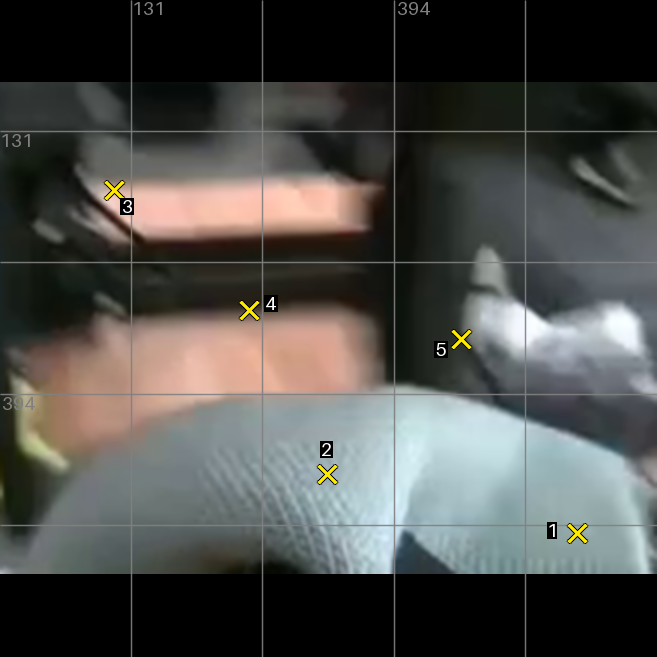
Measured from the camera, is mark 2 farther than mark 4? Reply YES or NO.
NO
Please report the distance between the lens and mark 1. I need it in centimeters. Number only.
11.4
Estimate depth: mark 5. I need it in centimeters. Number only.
15.4
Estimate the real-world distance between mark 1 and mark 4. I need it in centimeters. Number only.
53.1
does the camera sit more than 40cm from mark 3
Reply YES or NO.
YES
